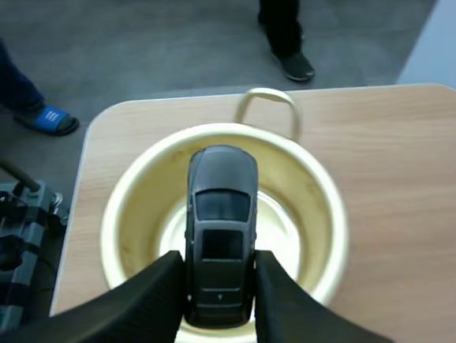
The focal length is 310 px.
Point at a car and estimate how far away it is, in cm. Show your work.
Location: (221, 224)
Edges: (217, 328), (223, 145)
Size in the image = √((223 - 217)² + (328 - 145)²) = 183 px
Real size ≈ 6.6 cm
Distance from the camera = focal length · real size / size in the image = 310 · 6.6 / 183 = 11.2 cm
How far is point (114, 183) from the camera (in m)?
0.301
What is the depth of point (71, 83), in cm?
138.4
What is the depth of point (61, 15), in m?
1.621
